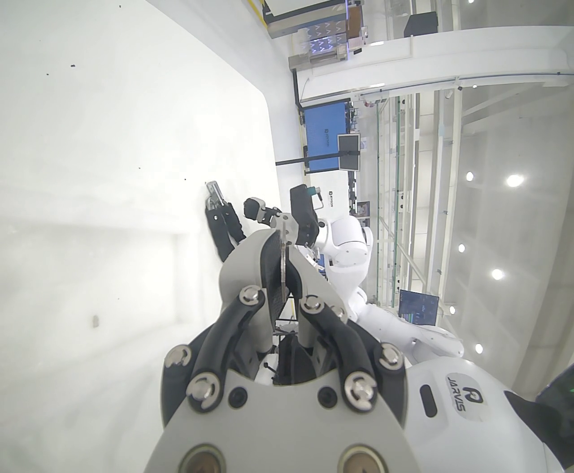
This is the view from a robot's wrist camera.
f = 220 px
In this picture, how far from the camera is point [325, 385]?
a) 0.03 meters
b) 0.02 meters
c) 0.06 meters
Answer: c
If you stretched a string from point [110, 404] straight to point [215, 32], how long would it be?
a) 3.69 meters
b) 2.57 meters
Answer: b
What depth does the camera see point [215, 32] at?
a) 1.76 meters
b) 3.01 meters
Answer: a
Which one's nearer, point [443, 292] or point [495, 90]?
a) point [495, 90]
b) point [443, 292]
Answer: a
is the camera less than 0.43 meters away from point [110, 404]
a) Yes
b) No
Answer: a
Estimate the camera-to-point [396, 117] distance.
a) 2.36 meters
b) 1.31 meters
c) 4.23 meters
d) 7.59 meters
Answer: c
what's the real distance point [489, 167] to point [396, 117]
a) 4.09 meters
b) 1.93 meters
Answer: b
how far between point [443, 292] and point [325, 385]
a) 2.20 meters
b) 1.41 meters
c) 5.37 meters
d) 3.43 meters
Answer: c
